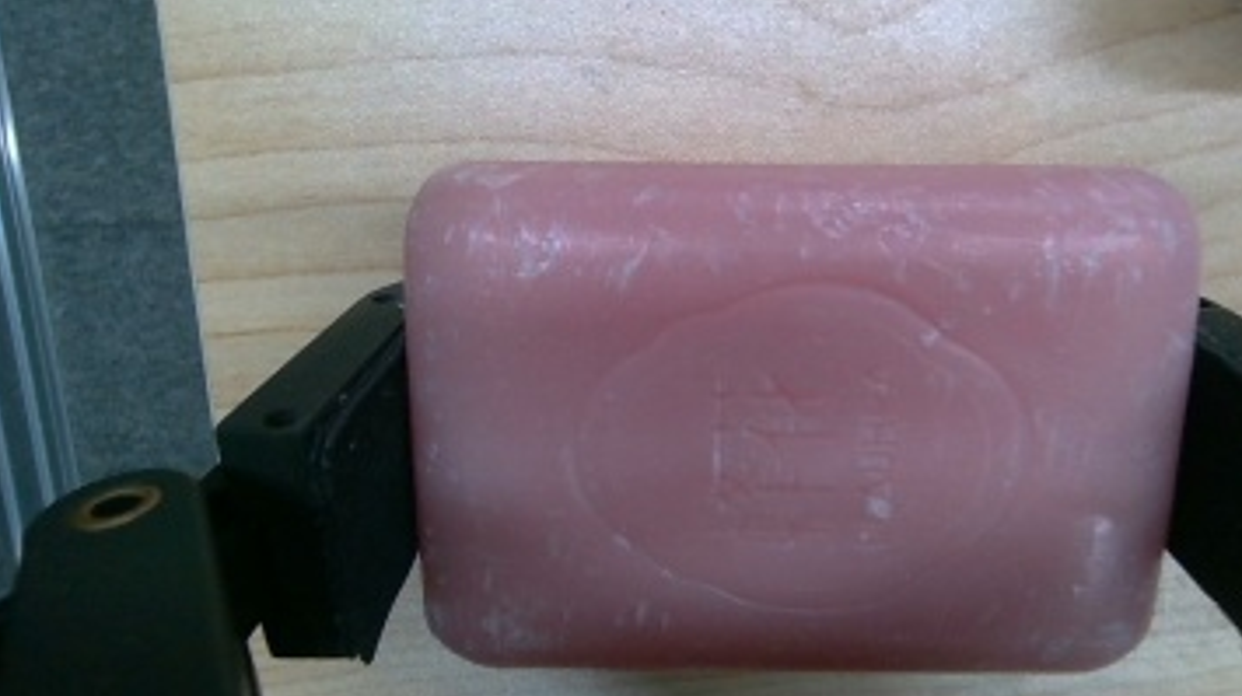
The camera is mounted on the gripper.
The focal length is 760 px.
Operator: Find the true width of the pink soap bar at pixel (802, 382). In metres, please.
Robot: 0.049m
